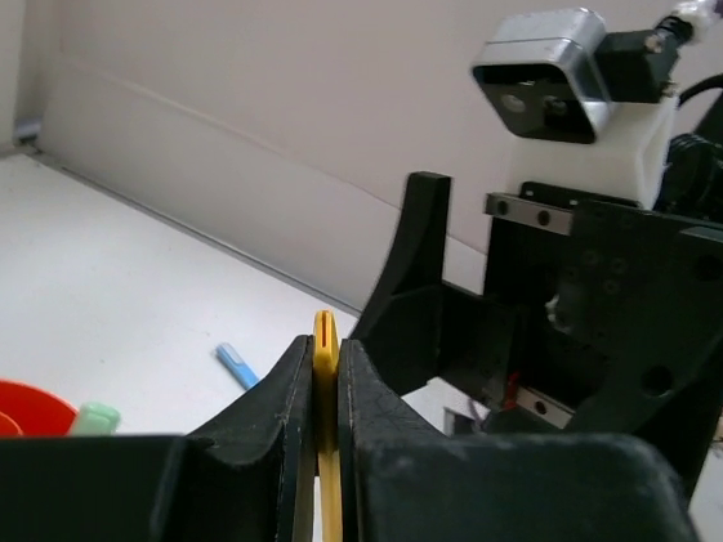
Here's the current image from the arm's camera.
From the viewpoint, the blue pen at pixel [239, 364] is farther than point [492, 53] by approximately 370mm.
Looking at point [143, 274] and the thin flat yellow stick at pixel [326, 415], what sits nearer the lens is the thin flat yellow stick at pixel [326, 415].
The camera is separated from point [460, 278] by 809mm.
The camera sees point [572, 1] at a depth of 629mm.
Depth-wise, of point [242, 276] and point [331, 362], the nearer is point [331, 362].
The scene depth at point [531, 92] is 175mm.
The straight-line distance between the thin flat yellow stick at pixel [326, 415] and the blue pen at pixel [239, 364] is 449mm.
Measured in 3D, the distance from point [242, 276] to point [572, 1] is 549mm.
